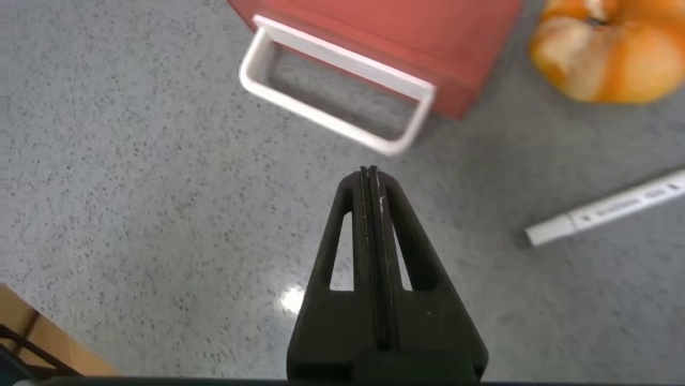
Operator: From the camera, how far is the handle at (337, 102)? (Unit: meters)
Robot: 0.305
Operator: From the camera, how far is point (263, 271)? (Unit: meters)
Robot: 0.306
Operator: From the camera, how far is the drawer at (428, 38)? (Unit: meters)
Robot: 0.216
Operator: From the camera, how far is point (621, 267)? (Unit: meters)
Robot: 0.256
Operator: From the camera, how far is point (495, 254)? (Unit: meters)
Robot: 0.273
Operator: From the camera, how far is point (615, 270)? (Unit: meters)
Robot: 0.257
